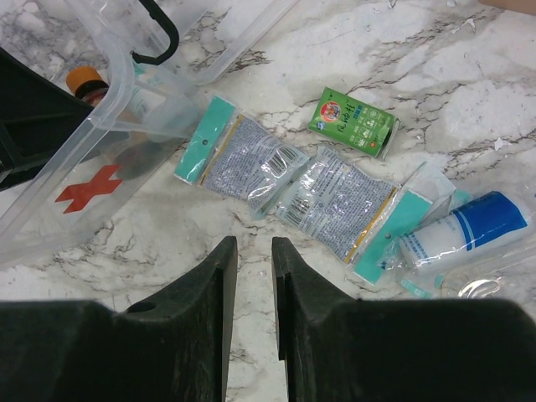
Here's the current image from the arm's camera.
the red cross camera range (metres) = 0.246
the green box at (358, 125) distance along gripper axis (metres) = 0.115
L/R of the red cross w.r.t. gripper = left
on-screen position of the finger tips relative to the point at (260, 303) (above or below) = above
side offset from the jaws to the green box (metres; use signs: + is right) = 0.073
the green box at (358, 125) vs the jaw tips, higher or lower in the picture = higher
